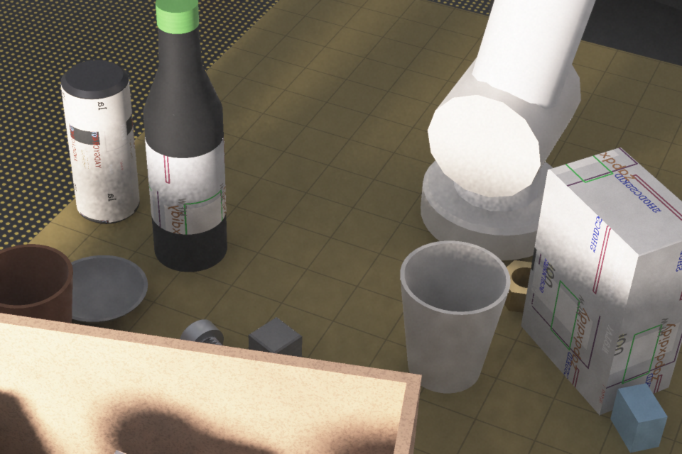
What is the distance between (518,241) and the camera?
40.63 inches

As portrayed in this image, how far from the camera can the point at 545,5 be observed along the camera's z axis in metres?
0.91

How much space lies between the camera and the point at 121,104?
1.00 metres

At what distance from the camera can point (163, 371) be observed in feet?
2.42

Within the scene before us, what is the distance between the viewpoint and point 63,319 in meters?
0.90

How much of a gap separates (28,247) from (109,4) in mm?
1847

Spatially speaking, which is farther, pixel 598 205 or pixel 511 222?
pixel 511 222

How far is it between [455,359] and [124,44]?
5.893 ft

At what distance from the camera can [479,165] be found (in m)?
1.00

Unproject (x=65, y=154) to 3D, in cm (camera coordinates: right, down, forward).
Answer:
(-49.4, -12.9, 226.8)

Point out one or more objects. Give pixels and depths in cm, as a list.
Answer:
- bowl [106, 288]: 100.2 cm
- bottle [185, 147]: 94.6 cm

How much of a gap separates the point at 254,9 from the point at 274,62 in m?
1.45

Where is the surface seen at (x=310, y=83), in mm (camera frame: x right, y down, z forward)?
(-30, -141, 1243)

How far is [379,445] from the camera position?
0.74 meters

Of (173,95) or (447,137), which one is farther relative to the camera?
(447,137)

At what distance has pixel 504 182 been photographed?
1000mm

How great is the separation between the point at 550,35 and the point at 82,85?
0.36m

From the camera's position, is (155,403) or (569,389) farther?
(569,389)
